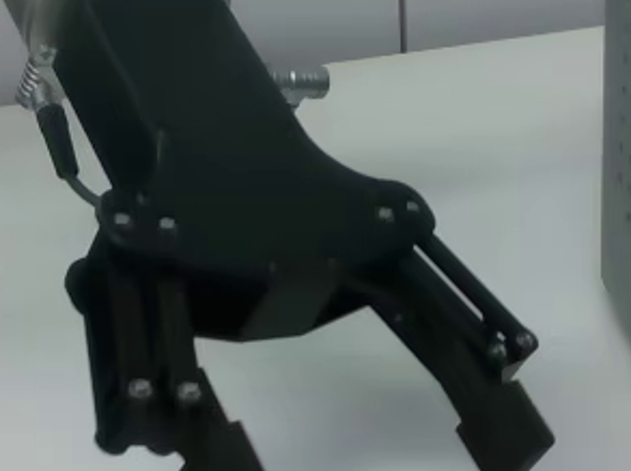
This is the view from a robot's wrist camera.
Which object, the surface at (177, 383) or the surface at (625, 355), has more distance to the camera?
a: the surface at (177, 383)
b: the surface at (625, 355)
b
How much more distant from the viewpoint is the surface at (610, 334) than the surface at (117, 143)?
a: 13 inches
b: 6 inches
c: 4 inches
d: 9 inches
b
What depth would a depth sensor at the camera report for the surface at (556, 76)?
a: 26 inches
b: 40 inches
a
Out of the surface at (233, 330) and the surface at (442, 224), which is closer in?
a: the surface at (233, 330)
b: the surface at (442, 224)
a
